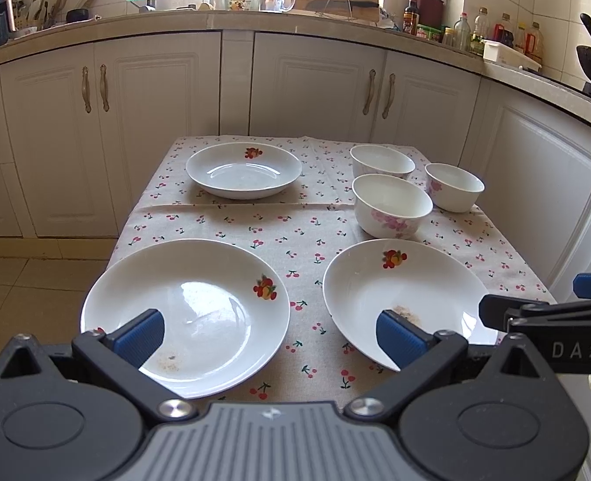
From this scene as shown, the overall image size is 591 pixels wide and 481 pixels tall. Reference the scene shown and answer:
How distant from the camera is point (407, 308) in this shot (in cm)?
31.1

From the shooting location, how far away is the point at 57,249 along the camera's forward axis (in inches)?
39.87

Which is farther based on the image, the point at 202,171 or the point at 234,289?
the point at 202,171

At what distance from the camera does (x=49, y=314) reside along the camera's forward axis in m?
0.839

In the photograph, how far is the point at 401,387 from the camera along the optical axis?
6.9 centimetres

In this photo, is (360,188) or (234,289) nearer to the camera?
(234,289)

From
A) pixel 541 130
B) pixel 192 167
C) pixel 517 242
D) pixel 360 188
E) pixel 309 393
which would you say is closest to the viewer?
pixel 309 393

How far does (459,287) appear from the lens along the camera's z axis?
1.059ft

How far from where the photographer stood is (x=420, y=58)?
82.2cm

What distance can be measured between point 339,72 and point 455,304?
0.751m

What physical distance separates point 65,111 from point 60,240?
1.652ft

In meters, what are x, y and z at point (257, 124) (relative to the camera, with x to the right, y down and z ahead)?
(-0.108, -0.333, 0.895)

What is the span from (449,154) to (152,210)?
1004 mm

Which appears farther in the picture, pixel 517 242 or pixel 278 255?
pixel 517 242

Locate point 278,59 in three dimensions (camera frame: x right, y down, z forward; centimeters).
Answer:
(-3.8, -49.0, 78.9)

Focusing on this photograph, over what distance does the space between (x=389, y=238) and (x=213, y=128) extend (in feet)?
2.225

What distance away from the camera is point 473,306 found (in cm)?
29.9

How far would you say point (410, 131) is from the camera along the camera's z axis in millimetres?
970

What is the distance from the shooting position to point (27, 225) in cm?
93.3

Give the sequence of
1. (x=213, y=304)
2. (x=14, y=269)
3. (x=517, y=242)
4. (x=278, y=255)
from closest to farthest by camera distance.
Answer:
(x=213, y=304) < (x=278, y=255) < (x=517, y=242) < (x=14, y=269)

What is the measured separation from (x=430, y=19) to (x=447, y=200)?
109.0cm

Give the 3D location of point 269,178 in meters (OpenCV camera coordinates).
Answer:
(-0.042, -0.101, 0.524)

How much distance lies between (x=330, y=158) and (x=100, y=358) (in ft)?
1.939
